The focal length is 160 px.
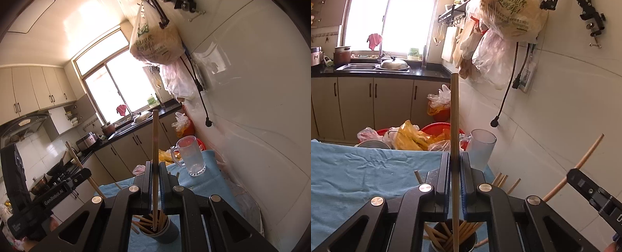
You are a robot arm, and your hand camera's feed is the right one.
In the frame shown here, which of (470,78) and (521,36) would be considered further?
(470,78)

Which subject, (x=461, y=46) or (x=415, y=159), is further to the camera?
(x=461, y=46)

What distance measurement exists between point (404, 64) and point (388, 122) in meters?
0.588

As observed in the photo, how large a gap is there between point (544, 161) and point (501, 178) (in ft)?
0.940

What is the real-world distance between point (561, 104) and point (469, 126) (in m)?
0.661

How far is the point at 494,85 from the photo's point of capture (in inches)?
24.27

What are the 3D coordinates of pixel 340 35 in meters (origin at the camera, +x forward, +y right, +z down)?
(1.170, -1.487, -1.065)

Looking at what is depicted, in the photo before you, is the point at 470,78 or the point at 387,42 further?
the point at 387,42

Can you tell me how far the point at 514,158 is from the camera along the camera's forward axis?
605 millimetres

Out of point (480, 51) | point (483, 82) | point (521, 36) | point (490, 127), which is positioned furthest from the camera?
point (483, 82)

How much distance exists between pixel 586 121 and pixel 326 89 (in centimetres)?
175.8

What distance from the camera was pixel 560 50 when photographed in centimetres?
38.5

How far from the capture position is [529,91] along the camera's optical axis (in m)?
0.529

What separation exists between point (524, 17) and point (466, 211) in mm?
513

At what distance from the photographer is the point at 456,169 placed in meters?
0.116

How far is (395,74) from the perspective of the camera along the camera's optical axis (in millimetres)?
1194

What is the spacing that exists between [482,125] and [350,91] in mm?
1182

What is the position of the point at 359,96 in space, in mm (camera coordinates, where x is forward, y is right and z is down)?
(1152, -962, -259)

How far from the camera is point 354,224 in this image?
44 mm

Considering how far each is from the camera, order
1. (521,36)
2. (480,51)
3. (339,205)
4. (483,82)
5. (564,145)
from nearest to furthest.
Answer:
1. (339,205)
2. (564,145)
3. (521,36)
4. (480,51)
5. (483,82)

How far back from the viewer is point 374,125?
1338 mm

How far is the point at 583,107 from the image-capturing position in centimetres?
33.4

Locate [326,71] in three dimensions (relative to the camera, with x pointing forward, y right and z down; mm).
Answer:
(956, -1296, -490)
